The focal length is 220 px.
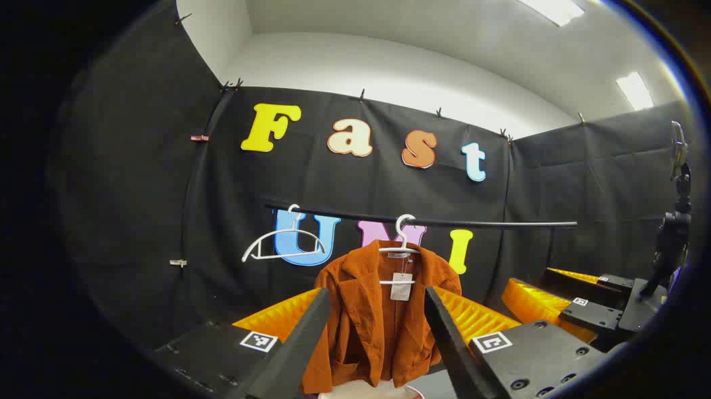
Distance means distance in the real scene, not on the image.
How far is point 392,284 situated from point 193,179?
1.13 meters

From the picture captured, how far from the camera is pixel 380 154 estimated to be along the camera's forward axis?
110.8 centimetres

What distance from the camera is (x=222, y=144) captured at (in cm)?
100.0

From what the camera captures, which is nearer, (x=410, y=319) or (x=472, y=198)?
(x=410, y=319)

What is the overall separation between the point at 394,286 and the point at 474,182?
93.7 centimetres

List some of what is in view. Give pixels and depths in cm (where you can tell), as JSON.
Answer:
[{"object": "empty white plastic hanger", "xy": [282, 245]}, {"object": "rust-orange corduroy jacket", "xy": [372, 321], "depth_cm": 42.2}, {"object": "black rail", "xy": [419, 221], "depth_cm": 49.3}]

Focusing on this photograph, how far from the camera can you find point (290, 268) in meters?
0.98

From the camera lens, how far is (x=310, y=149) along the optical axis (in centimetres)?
106.1

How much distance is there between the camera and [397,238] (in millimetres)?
1048

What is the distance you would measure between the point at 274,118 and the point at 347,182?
1.898 ft

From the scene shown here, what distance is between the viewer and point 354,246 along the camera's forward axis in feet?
3.39

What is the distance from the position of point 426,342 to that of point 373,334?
0.19m

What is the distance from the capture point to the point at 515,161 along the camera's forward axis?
3.352 ft

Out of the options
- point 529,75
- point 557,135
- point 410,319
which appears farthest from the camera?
point 529,75

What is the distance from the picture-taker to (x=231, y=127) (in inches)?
40.08

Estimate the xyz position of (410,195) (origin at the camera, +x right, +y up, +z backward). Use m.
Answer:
(0.284, 0.023, -1.097)

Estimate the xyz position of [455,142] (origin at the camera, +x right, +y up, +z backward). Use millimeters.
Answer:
(594, 391, -1153)

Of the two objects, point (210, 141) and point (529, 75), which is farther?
point (529, 75)
